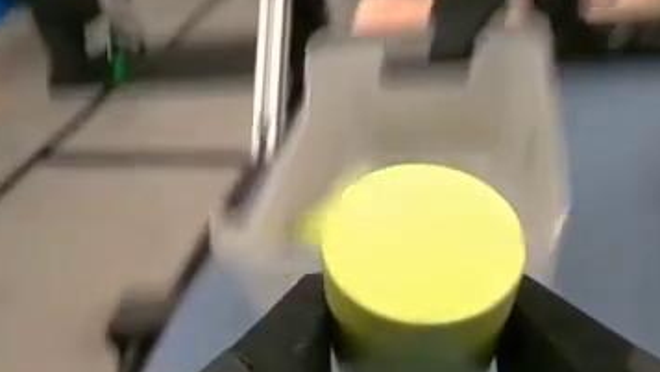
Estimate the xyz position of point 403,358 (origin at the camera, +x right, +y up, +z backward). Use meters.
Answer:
(0.011, -0.024, -0.084)

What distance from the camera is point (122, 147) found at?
7.642ft

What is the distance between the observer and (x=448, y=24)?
19.4 centimetres

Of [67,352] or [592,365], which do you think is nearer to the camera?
[592,365]

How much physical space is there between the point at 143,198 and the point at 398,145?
173.0 cm

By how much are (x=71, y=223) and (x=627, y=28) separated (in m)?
1.885

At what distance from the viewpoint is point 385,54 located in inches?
14.32

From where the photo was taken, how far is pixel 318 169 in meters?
0.356

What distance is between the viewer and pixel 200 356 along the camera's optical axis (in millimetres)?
291

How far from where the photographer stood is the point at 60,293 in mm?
1686

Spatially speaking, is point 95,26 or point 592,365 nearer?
point 592,365

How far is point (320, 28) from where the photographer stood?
473 millimetres

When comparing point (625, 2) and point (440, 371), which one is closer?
point (440, 371)

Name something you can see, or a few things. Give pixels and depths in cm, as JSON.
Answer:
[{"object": "yellow-green cylinder", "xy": [420, 289], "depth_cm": 8.0}]

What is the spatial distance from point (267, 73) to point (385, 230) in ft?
1.194

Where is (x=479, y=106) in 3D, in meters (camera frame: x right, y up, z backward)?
(0.091, 0.048, -0.362)

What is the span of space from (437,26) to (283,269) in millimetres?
105

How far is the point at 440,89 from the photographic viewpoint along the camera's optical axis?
0.364m
